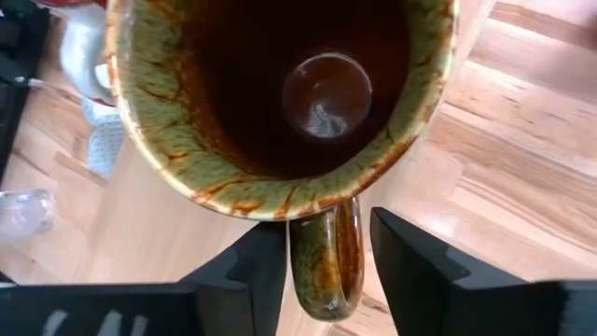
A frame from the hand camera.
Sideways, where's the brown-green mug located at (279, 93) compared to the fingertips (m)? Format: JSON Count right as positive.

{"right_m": -0.023}

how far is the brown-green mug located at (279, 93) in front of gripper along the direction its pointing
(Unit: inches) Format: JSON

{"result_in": 1.9}

